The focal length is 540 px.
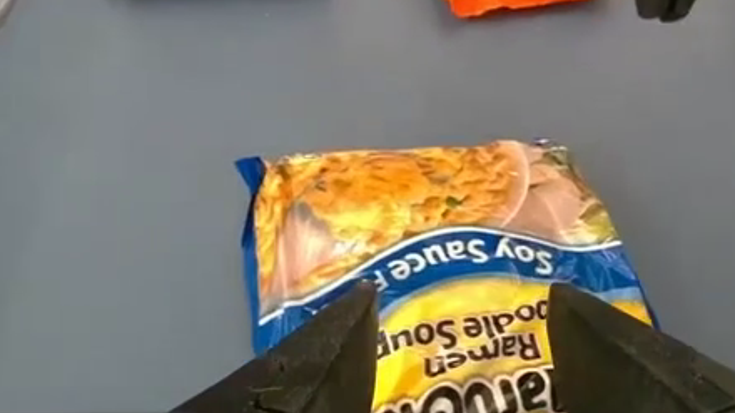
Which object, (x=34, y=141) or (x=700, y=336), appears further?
(x=34, y=141)

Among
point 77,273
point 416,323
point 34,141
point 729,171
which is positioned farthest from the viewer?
point 729,171

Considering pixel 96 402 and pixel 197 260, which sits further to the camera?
pixel 197 260

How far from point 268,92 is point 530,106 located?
11.8 centimetres

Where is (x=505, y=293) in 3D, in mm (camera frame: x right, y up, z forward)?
(43, -27, 164)

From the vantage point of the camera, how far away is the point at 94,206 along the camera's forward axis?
198mm

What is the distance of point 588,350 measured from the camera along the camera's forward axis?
8.1 centimetres

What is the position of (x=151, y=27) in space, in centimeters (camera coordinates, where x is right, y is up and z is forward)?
(-9.6, 8.0, 25.0)

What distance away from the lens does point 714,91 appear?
0.265 metres

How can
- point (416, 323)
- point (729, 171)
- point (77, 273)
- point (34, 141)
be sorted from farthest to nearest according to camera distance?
point (729, 171) → point (34, 141) → point (77, 273) → point (416, 323)

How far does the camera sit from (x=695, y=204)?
0.224m

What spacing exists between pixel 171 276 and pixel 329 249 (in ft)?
0.194

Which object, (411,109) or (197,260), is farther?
(411,109)

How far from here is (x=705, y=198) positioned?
0.226m

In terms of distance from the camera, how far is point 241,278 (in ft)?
0.615

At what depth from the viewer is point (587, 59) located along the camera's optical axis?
0.883 feet

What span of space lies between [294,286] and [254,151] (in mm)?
79

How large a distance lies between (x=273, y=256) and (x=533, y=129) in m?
0.136

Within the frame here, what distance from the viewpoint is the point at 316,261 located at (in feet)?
0.530

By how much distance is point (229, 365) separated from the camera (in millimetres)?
172

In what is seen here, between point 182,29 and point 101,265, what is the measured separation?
0.119 meters

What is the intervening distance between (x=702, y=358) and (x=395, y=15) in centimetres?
23.6

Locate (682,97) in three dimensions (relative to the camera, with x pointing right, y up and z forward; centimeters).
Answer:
(16.0, 5.5, 26.0)
